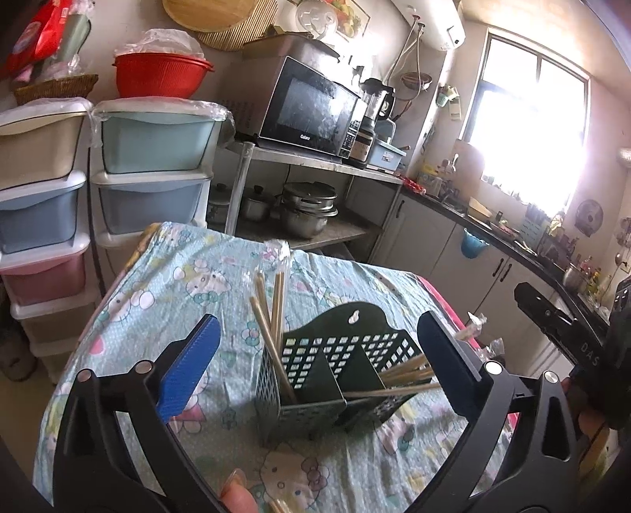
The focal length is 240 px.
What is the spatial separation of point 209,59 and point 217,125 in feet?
1.271

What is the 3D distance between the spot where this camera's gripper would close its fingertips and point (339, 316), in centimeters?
10.3

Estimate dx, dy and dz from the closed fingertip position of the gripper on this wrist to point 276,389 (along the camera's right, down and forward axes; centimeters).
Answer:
(-3.0, 7.2, 3.7)

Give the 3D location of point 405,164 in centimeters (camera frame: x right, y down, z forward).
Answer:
(68.5, -66.0, 166.8)

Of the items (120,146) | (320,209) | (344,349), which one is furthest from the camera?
(320,209)

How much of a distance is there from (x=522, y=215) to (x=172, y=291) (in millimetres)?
2137

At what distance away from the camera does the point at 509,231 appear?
50.63 inches

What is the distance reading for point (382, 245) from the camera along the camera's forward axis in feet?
5.364

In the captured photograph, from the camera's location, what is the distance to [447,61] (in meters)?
1.278

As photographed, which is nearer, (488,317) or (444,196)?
(488,317)

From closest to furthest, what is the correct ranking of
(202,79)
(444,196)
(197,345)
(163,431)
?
(163,431) → (197,345) → (202,79) → (444,196)

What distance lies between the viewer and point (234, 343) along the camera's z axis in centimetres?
31.6

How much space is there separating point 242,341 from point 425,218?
1.397m

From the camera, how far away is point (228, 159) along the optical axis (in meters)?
0.941

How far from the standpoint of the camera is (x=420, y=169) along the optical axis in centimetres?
180.7

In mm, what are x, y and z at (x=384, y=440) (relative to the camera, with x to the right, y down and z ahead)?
(90, 243, 235)

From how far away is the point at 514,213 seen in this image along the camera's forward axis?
140.3cm

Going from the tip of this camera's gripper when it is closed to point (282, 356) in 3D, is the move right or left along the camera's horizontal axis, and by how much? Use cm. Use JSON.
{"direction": "left", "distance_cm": 3.2}

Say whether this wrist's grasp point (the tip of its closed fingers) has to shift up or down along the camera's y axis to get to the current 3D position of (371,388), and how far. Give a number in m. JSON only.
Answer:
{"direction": "down", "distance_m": 0.106}

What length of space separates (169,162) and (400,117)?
1.683m

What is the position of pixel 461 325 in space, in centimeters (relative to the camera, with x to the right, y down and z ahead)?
(38.6, 19.4, 53.8)

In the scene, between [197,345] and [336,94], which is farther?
[336,94]

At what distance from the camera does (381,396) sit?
0.199 metres

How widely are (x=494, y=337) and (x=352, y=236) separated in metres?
1.177

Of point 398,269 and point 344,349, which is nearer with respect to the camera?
point 344,349

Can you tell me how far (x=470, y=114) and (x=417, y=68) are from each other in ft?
2.129

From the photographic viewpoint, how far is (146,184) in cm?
43.8
